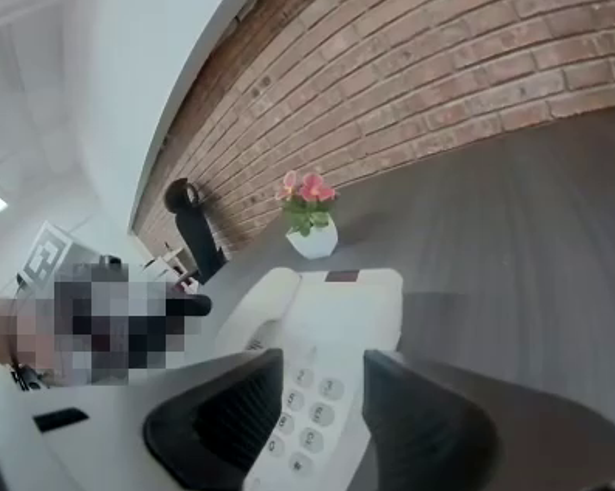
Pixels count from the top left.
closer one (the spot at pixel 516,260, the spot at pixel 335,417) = the spot at pixel 335,417
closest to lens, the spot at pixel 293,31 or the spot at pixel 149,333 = the spot at pixel 149,333
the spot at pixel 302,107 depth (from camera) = 68.4 cm
